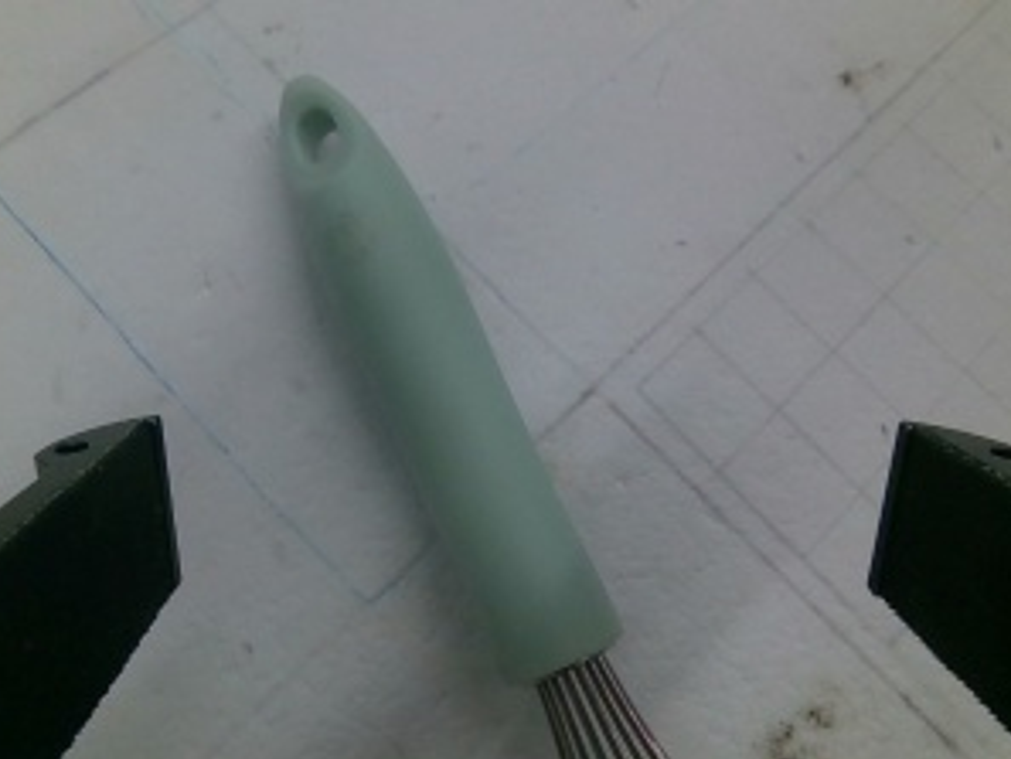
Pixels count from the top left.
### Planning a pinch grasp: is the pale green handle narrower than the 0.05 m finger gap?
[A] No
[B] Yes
[B] Yes

